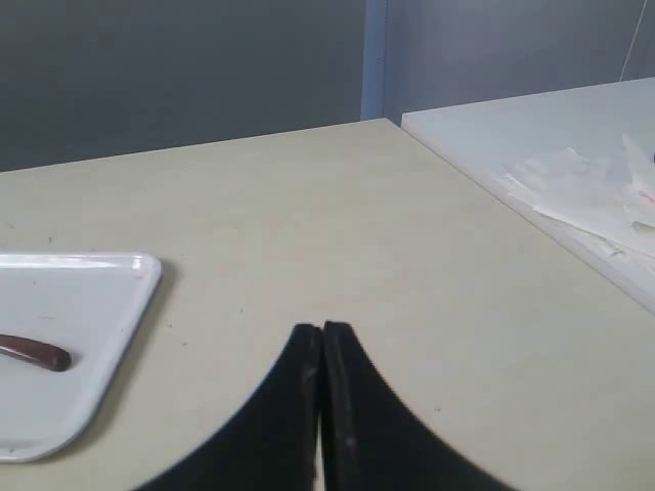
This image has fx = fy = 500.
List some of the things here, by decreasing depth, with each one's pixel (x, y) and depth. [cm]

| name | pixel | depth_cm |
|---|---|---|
| clear plastic bag | [614, 201] | 49.9 |
| white tray | [90, 307] | 40.1 |
| dark brown handle | [50, 357] | 34.5 |

